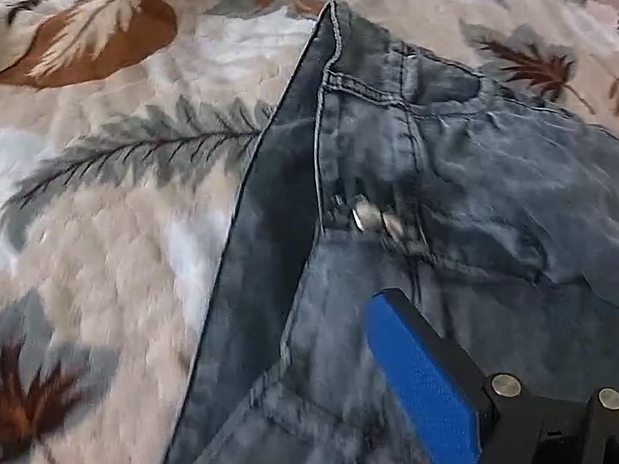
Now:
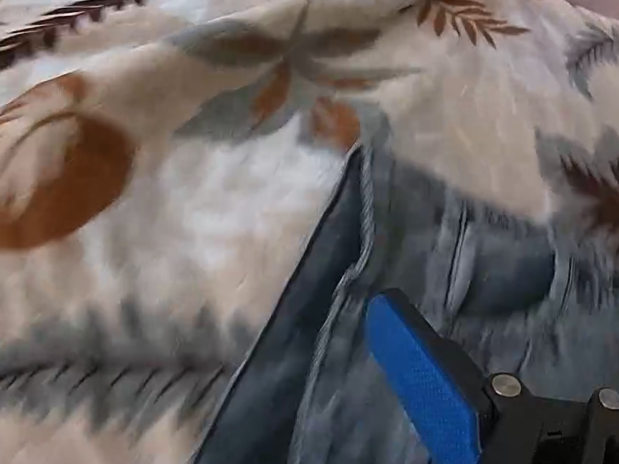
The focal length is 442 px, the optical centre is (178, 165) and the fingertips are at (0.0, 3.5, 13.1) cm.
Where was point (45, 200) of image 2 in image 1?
[119, 43]
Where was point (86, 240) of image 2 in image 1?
[149, 67]
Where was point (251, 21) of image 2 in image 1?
out of view
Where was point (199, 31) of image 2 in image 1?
out of view
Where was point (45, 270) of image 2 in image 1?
[119, 87]
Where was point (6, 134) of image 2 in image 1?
[84, 10]
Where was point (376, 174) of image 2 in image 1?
[339, 14]
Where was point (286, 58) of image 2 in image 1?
out of view
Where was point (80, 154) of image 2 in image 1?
[143, 16]
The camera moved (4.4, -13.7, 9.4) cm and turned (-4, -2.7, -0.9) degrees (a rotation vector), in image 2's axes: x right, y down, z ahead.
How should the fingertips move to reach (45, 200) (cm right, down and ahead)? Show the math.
Same point in image 1: (119, 43)
Lens distortion: small
Corrected for the turn = (119, 43) rotated by (4, 2.7, 0.9) degrees = (141, 9)
Disparity in y = 9 - 200 = -191 px
Pixels from centre = 9 - 165 = -156 px
Depth = (focal length · move down - pixels from centre · move ahead) / disparity = (442 · (-13.7) - (-156) · 9.4) / (-191) = (-6055.4 - (-1466.4)) / (-191) = -4589 / (-191) = 24.0 cm
Right of the camera ≈ -7.4 cm
Down from the camera ≈ 1.9 cm
From the fingertips = (right, down, depth) - fingertips = (-7.4, 1.9, 24.0) - (0.0, 3.5, 13.1) = (-7.4, -1.6, 10.9) cm
Between the fingers? no
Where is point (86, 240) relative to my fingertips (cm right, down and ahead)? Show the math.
Same point in image 1: (149, 67)
Lens distortion: small
Corrected for the turn = (149, 67) rotated by (4, 2.7, 0.9) degrees = (171, 34)
Disparity in y = 34 - 240 = -206 px
Pixels from centre = 34 - 165 = -131 px
Depth = (focal length · move down - pixels from centre · move ahead) / disparity = (442 · (-13.7) - (-131) · 9.4) / (-206) = (-6055.4 - (-1231.4)) / (-206) = -4824 / (-206) = 23.4 cm
Right of the camera ≈ -5.0 cm
Down from the camera ≈ 4.1 cm
From the fingertips = (right, down, depth) - fingertips = (-5.0, 4.1, 23.4) - (0.0, 3.5, 13.1) = (-5.0, 0.6, 10.3) cm
Between the fingers? no
